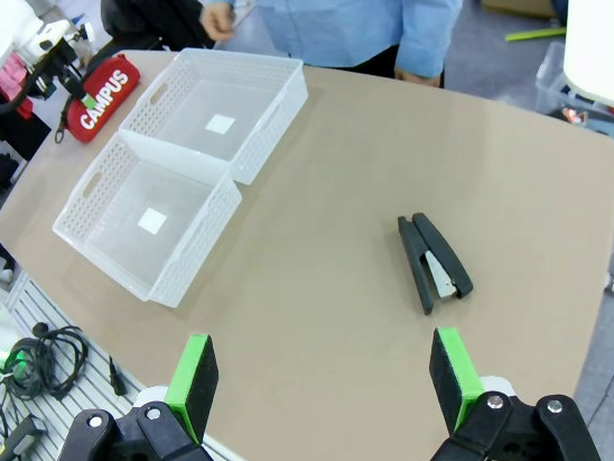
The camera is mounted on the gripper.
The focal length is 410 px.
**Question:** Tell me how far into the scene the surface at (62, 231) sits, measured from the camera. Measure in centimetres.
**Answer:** 61.7 centimetres

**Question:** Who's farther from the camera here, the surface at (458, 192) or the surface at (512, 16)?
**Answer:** The surface at (512, 16)

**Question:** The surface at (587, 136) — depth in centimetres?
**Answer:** 48.2 centimetres

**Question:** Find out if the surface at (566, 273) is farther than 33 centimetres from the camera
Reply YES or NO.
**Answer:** YES

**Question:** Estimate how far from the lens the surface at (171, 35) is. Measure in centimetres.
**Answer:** 205.4 centimetres

